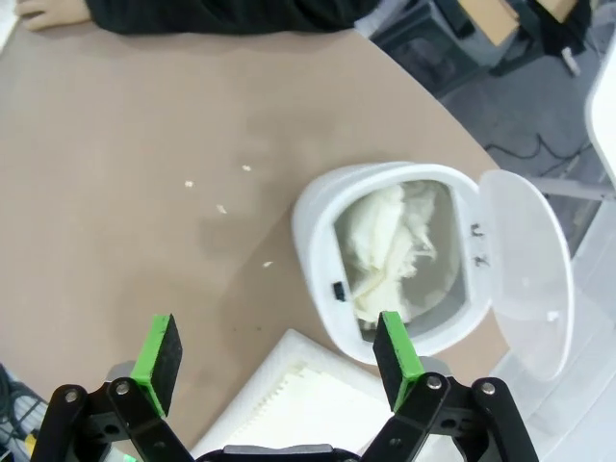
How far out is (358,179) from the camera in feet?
0.690

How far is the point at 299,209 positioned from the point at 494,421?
24.2 centimetres

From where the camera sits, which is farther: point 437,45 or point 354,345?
point 437,45

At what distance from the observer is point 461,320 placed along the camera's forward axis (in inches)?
9.29

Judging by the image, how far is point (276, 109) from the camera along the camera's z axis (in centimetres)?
31.1

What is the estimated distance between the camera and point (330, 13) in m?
0.264

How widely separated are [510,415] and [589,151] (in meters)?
1.948

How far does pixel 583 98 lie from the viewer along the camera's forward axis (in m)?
1.281

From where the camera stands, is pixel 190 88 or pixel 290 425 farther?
pixel 290 425

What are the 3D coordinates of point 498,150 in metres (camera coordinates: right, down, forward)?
(0.774, -0.361, 1.257)

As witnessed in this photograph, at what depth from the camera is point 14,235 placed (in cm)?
29.8

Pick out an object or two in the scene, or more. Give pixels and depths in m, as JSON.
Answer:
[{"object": "round white bin", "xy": [310, 222], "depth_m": 0.225}, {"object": "basket", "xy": [274, 356], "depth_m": 0.345}]

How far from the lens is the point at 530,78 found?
1222 mm

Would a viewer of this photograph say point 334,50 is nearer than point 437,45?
Yes

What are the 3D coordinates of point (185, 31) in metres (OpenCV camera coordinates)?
(-0.117, -0.197, 0.277)

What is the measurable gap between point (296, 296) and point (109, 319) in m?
0.209

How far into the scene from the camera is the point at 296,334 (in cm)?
34.3

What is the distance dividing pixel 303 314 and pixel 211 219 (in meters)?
0.134
